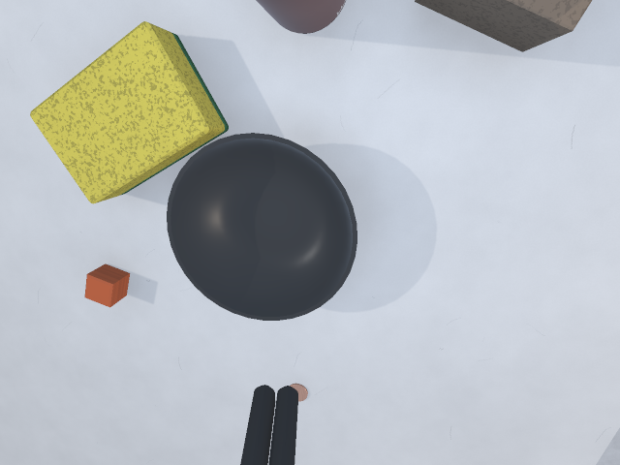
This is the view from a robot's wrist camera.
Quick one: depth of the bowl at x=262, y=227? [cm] 26 centimeters.
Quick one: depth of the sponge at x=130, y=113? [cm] 21 centimeters.
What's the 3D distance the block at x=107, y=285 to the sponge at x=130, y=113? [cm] 14 centimeters.
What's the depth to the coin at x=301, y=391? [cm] 30 centimeters.
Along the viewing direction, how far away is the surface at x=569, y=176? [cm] 22 centimeters.
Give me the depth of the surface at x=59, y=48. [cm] 24 centimeters.
